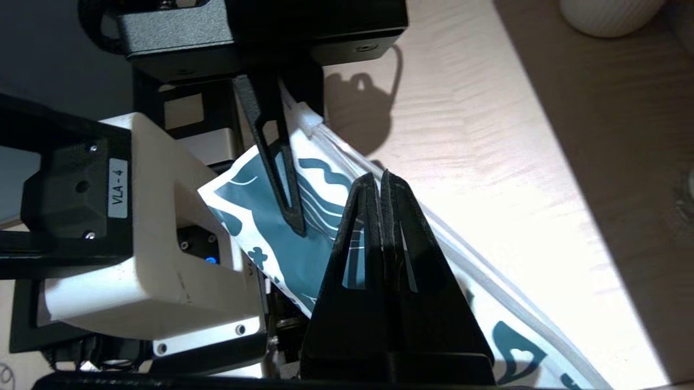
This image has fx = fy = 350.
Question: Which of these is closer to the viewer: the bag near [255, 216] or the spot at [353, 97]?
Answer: The bag near [255, 216].

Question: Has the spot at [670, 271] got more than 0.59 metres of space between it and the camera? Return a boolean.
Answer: False

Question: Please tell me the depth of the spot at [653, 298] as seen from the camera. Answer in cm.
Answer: Roughly 28 centimetres.

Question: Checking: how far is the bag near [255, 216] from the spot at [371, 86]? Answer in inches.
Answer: Roughly 10 inches.

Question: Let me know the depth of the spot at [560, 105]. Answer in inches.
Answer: Roughly 13 inches.

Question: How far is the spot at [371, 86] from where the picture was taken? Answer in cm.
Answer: Roughly 38 centimetres.

